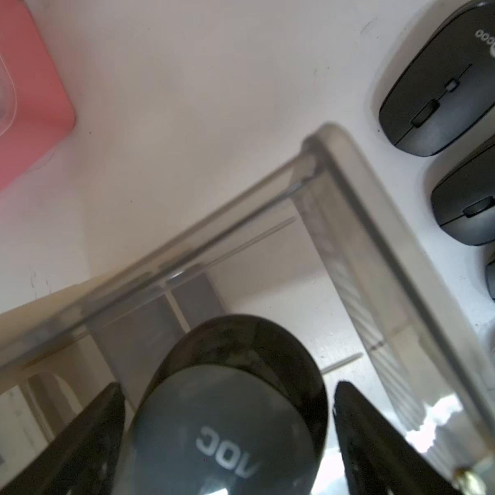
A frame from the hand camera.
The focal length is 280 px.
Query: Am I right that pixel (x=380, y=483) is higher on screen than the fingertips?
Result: No
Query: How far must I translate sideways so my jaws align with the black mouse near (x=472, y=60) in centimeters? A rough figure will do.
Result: Right by 15 centimeters
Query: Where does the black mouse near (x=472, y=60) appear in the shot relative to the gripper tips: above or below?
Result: Above
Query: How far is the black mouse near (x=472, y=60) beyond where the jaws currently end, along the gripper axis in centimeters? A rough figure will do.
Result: ~14 centimeters
